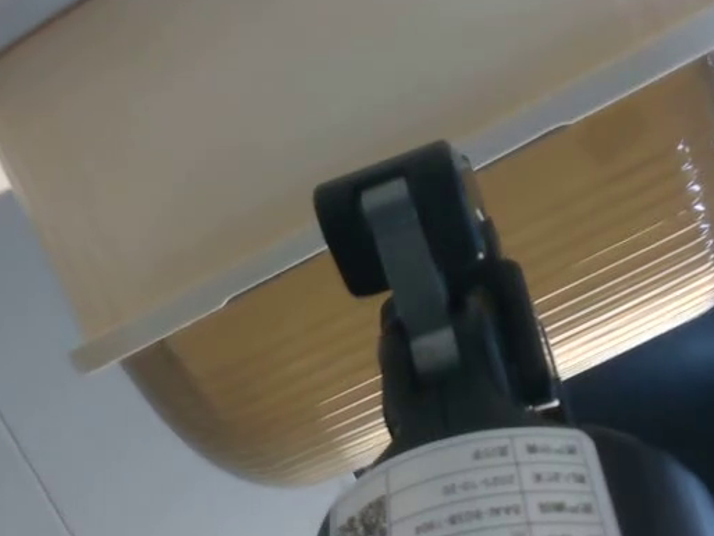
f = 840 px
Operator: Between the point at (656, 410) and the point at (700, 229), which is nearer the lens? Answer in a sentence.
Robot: The nearer one is the point at (700, 229).
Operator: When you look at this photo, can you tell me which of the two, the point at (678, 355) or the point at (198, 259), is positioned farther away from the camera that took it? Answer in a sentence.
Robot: The point at (678, 355) is further away.
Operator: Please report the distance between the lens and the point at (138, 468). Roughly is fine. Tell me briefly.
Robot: Roughly 4 ft.
